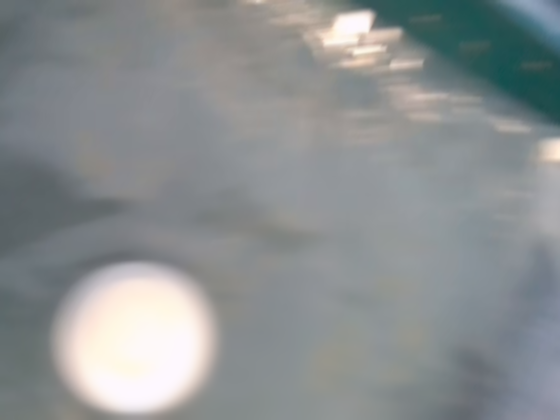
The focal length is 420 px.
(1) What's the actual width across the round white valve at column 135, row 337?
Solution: My estimate is 6.2 cm.
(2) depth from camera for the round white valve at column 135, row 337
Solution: It's about 15.7 cm away.
